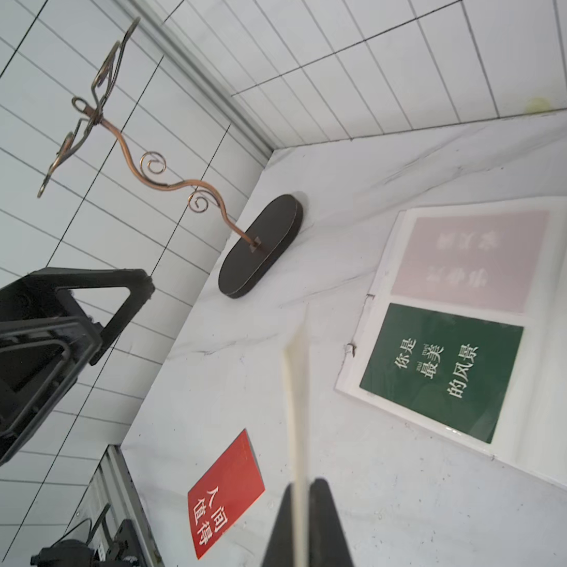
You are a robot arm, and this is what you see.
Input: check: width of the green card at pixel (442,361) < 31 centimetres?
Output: yes
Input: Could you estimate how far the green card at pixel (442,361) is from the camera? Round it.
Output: about 14 inches
